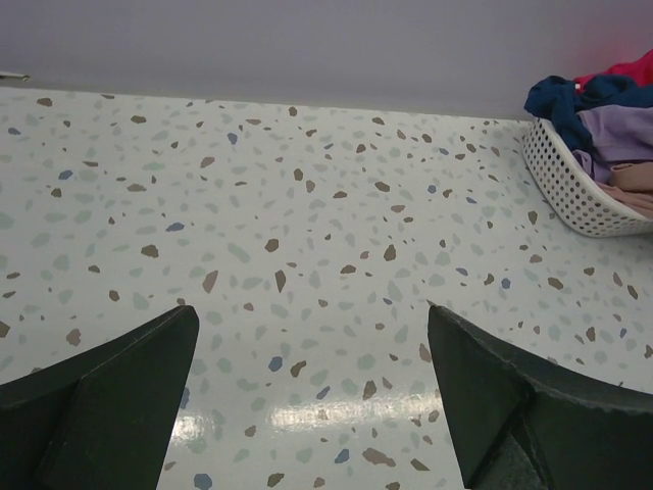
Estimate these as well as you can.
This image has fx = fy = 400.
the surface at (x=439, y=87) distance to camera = 62.2 centimetres
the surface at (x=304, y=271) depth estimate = 44.6 centimetres
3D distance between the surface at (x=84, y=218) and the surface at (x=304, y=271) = 24.7 centimetres
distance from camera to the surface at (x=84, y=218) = 43.0 centimetres
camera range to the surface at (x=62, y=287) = 38.9 centimetres
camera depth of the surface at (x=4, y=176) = 43.9 centimetres
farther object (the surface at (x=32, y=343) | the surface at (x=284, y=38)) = The surface at (x=284, y=38)
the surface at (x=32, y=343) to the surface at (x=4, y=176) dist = 20.8 centimetres
